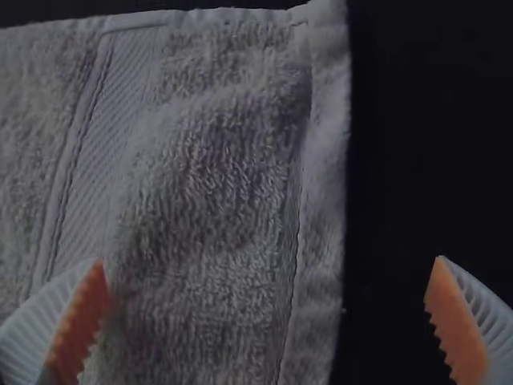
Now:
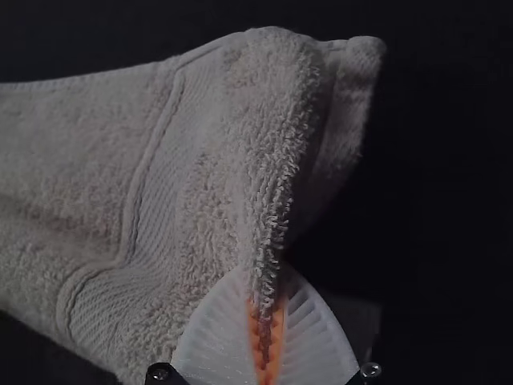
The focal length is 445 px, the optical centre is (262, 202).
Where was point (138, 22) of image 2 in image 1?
out of view
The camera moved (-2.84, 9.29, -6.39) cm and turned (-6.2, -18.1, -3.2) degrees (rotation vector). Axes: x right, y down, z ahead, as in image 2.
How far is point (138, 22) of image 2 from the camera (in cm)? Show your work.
Same point in image 1: out of view, so can't triangulate
Depth by eye ≈ 23.8 cm
